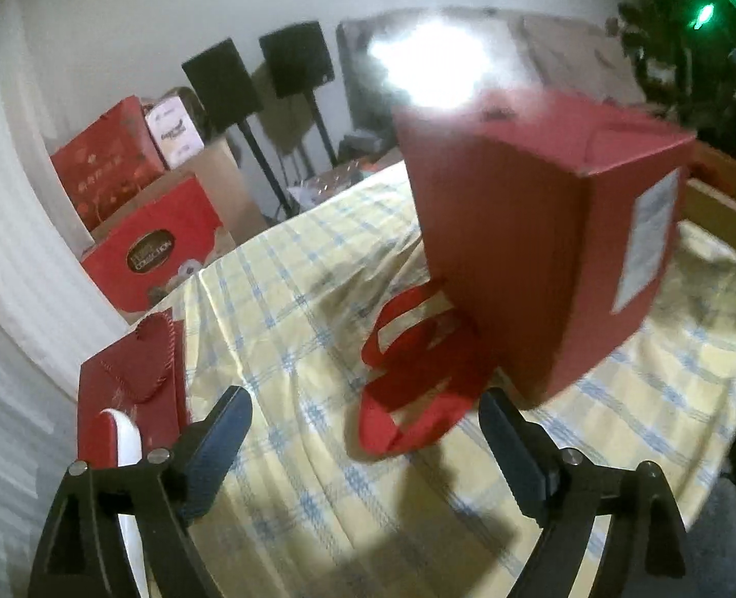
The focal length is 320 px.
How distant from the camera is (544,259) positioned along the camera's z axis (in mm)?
89

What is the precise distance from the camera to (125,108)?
0.418 metres

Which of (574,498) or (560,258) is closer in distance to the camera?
(574,498)

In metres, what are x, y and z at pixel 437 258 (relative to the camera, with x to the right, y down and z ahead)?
(0.042, -0.024, 0.185)

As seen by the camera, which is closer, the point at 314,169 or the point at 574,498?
the point at 574,498

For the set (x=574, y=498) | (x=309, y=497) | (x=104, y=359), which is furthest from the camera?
(x=104, y=359)

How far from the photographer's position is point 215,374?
0.208 metres

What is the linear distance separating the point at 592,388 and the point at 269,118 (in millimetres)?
1142

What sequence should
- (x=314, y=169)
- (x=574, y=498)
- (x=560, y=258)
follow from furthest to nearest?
1. (x=314, y=169)
2. (x=560, y=258)
3. (x=574, y=498)

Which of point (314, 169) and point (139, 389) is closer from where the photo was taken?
point (139, 389)

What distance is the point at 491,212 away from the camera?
106 mm

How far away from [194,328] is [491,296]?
24.5cm

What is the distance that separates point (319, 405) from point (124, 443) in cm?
13.9

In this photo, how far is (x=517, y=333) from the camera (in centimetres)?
12.5

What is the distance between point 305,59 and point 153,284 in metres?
0.745

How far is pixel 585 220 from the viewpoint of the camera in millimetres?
66

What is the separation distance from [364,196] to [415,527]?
312 mm

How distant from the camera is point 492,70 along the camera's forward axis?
0.793 m

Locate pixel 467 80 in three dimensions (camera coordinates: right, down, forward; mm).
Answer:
(305, -668, 767)

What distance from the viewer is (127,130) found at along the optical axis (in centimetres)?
44.2

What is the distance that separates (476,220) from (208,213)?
594 mm

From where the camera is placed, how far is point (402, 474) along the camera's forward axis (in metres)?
0.130

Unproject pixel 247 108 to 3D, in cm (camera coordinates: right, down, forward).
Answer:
(-29.9, -47.7, 64.4)
